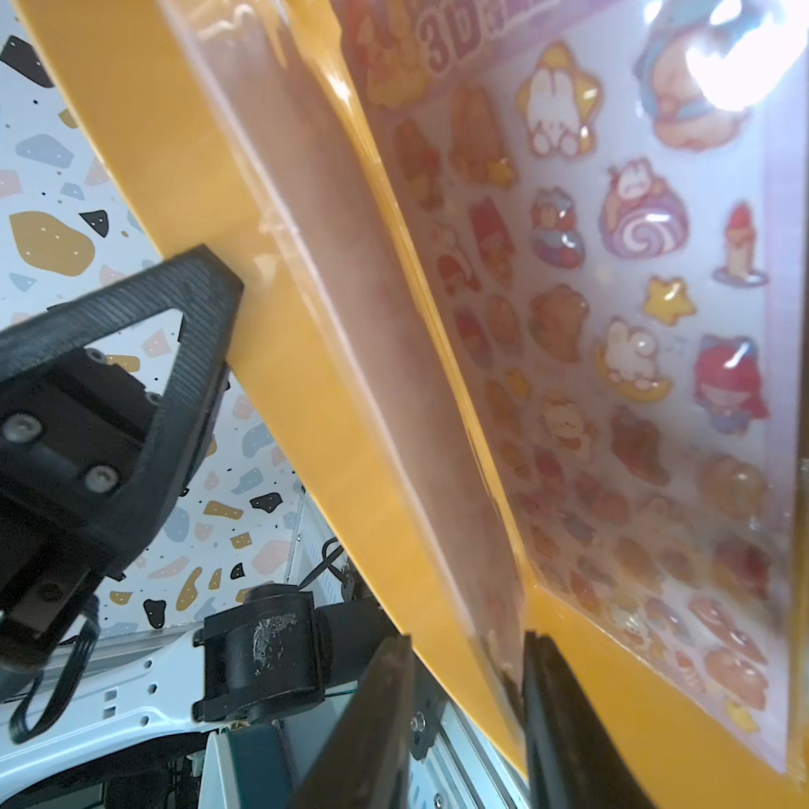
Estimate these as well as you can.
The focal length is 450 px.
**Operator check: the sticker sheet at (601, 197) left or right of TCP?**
In this image, the sticker sheet at (601, 197) sits on the gripper's right.

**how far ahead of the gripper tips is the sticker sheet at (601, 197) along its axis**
To be level with the sticker sheet at (601, 197), the gripper must still advance 2.9 centimetres.

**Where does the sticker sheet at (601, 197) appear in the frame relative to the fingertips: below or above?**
The sticker sheet at (601, 197) appears above the fingertips in the frame.

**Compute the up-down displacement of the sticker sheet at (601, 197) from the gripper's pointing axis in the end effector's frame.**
In the gripper frame, the sticker sheet at (601, 197)'s up/down displacement from the approach line is 8.2 centimetres up.

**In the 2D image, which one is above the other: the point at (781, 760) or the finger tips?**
In the 2D image, the finger tips are above the point at (781, 760).

